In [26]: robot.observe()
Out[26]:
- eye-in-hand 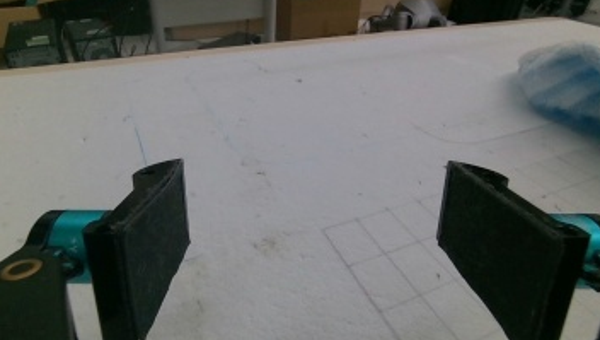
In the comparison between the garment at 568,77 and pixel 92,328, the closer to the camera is pixel 92,328.
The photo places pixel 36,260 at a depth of 6.2 cm.
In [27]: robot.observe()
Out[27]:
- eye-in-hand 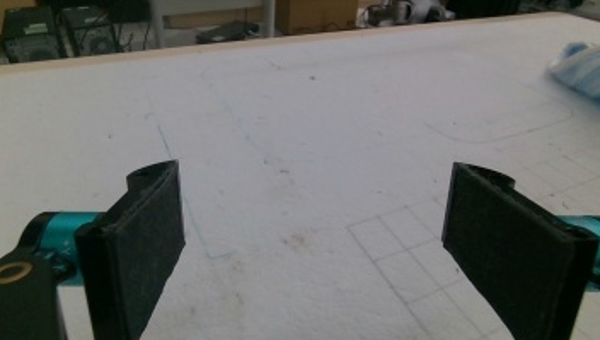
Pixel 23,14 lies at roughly 136.1 cm from the camera.
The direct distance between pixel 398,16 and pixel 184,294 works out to 258.5 cm.
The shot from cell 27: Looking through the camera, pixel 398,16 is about 241.5 cm away.
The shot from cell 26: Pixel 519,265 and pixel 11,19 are 261.8 cm apart.
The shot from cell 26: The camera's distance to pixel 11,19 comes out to 192.1 cm.
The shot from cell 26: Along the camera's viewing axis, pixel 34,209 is 17.4 cm out.
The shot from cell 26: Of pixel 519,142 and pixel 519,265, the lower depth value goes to pixel 519,265.
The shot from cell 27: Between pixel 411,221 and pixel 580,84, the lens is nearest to pixel 411,221.
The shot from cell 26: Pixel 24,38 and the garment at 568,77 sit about 159.9 cm from each other.
